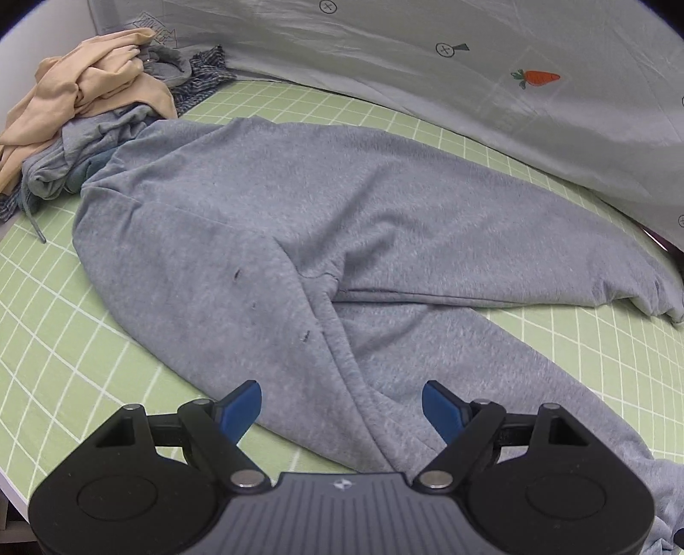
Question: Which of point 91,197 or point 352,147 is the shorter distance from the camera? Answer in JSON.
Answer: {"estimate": "point 91,197"}

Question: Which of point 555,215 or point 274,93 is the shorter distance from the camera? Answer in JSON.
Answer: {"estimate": "point 555,215"}

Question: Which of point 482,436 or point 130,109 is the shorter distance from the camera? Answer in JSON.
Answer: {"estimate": "point 482,436"}

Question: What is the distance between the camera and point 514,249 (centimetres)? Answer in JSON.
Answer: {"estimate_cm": 30.7}

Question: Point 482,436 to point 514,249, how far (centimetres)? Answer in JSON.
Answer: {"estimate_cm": 29.5}

